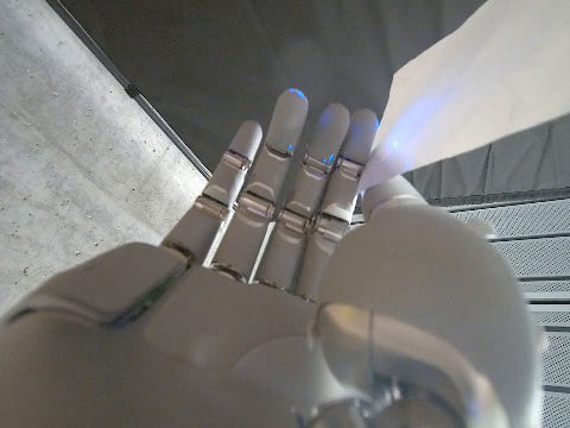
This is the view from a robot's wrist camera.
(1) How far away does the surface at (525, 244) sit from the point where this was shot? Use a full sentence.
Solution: The surface at (525, 244) sits 115.0 centimetres from the camera.
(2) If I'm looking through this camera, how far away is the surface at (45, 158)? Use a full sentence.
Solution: Measured from the camera, the surface at (45, 158) is 55.8 centimetres away.
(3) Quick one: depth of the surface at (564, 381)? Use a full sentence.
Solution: The surface at (564, 381) appears at a camera distance of 100.6 centimetres.
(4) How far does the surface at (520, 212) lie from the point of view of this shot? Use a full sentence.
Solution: Along the camera's viewing axis, the surface at (520, 212) is 118.0 centimetres out.
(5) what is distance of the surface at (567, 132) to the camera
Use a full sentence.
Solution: From the lens, the surface at (567, 132) is about 51.7 centimetres away.
